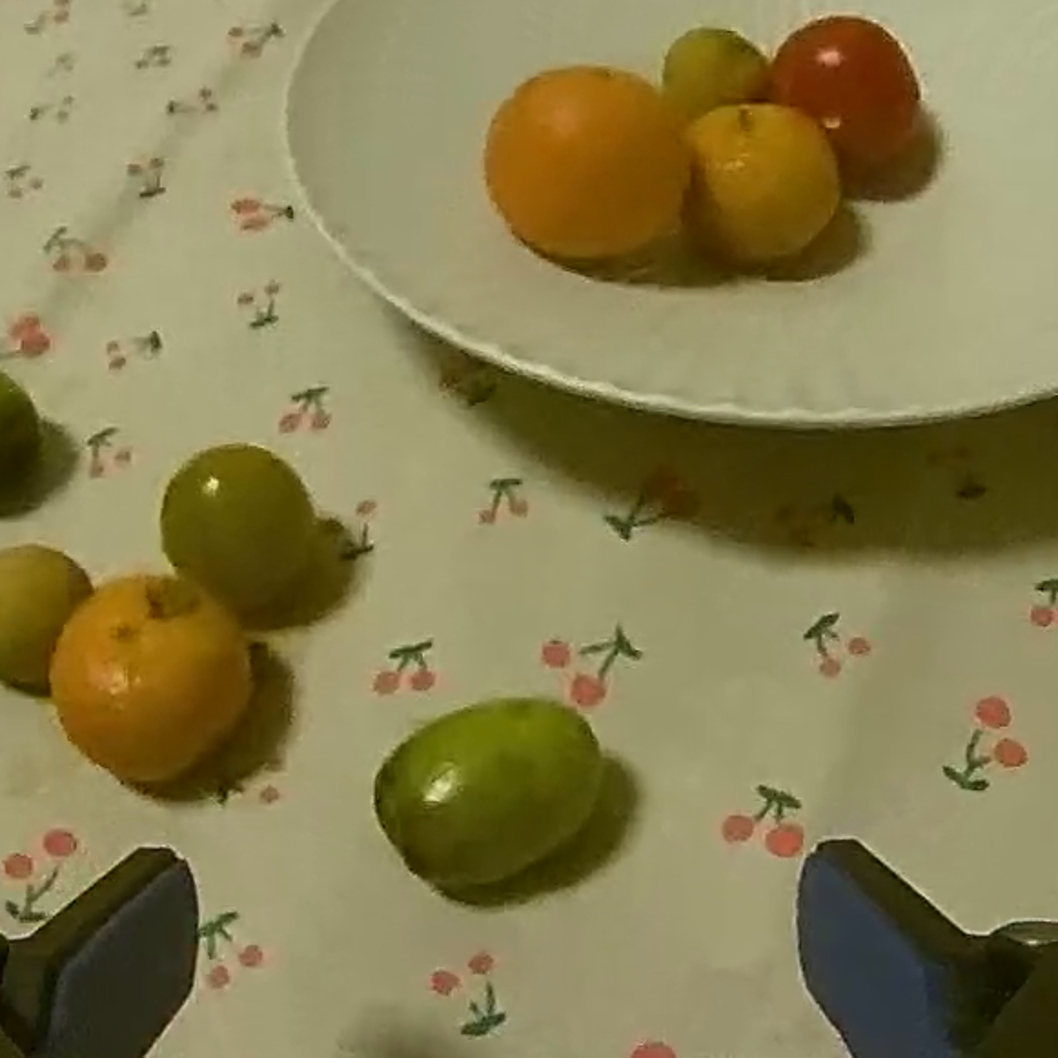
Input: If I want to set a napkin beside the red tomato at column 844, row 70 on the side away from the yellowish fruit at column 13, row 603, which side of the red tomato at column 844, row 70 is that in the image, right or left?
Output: Right.
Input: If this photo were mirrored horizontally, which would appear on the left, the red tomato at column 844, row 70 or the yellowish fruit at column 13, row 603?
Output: The red tomato.
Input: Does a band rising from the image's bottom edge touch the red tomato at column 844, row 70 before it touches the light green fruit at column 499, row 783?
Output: No.
